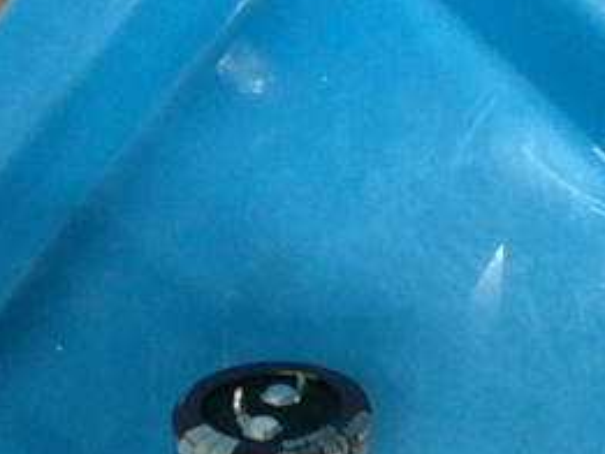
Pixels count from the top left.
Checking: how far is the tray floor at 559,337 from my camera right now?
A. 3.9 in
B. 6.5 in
B. 6.5 in
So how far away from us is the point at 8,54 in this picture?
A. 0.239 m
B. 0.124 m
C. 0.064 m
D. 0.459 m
B. 0.124 m
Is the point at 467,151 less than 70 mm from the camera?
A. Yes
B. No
B. No
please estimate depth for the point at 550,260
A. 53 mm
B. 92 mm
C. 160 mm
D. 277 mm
C. 160 mm
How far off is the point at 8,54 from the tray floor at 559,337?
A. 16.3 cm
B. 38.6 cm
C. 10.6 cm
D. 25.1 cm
C. 10.6 cm
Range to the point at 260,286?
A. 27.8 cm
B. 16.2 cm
B. 16.2 cm
